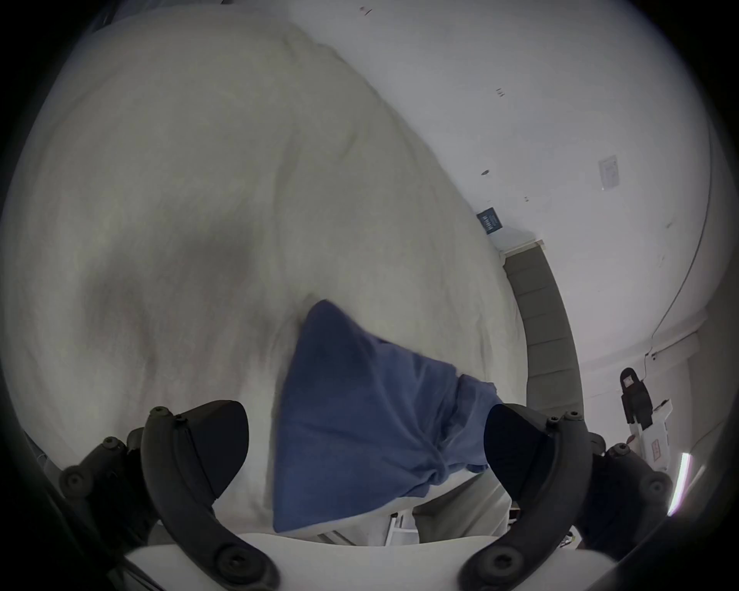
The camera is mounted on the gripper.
distant one of the spot at pixel (282,422), the spot at pixel (555,247):
spot at pixel (555,247)
depth of the spot at pixel (462,372) (inches):
14.2
nearest pick (the spot at pixel (450,341), the spot at pixel (276,349)):
spot at pixel (276,349)
lens-to-spot at pixel (431,292) distance (inches):
13.3
d(the spot at pixel (462,372), the spot at pixel (194,209)) (inches):
16.9
